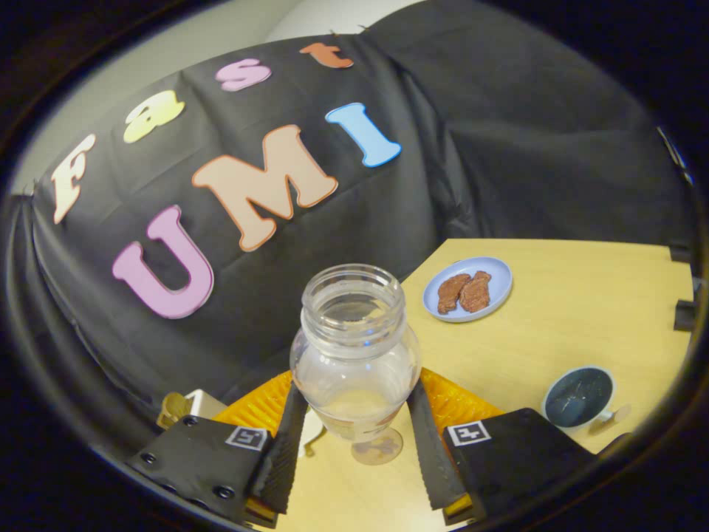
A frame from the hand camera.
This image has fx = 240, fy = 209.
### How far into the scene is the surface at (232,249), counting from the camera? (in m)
about 0.585 meters

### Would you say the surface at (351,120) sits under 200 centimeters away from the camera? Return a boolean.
true

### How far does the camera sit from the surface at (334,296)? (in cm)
about 9.4 centimeters

